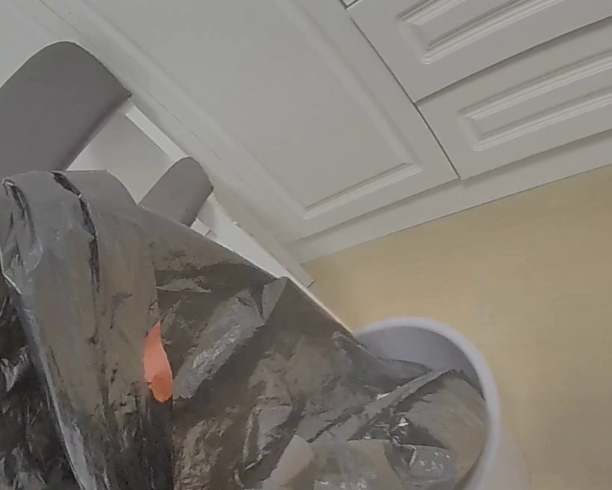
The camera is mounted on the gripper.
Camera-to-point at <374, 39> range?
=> Around 22.3 in
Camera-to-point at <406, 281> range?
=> Around 29.9 in
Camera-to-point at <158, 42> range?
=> Around 25.5 in
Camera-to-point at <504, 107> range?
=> Around 23.2 in
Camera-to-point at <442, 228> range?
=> Around 31.2 in
